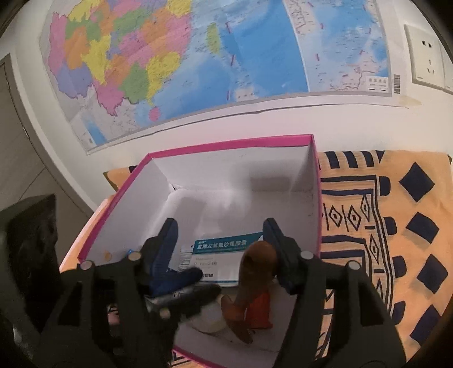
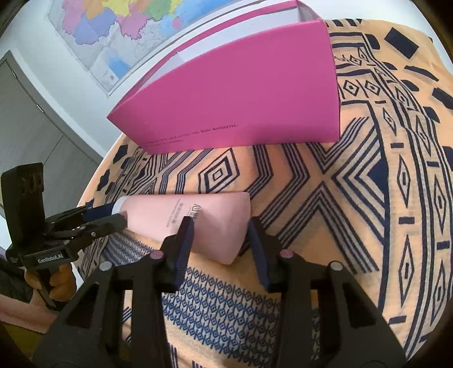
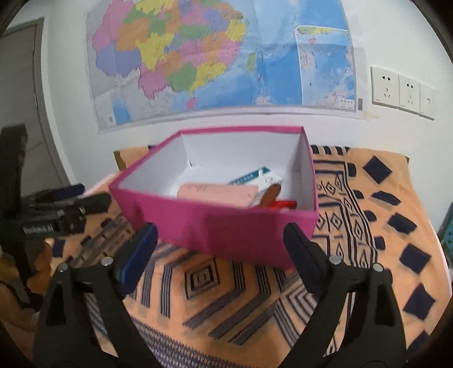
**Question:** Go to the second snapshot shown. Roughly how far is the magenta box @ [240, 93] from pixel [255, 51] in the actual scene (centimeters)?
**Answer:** 4.0

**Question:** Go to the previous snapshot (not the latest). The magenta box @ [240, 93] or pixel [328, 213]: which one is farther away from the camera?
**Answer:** magenta box @ [240, 93]

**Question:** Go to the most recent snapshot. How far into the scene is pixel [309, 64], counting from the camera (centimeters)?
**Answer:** 27.3

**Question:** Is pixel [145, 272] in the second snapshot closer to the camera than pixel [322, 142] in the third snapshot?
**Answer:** Yes

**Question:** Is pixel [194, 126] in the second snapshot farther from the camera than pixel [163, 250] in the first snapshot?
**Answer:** Yes

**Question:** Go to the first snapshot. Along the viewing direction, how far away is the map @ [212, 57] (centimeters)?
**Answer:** 20.1

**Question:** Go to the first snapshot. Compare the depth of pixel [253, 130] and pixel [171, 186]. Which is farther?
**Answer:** pixel [171, 186]

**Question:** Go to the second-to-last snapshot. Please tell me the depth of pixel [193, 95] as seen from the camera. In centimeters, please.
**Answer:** 14.0

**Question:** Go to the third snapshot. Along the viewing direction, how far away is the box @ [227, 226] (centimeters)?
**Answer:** 17.8

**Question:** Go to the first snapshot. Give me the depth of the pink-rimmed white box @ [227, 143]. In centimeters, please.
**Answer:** 23.9

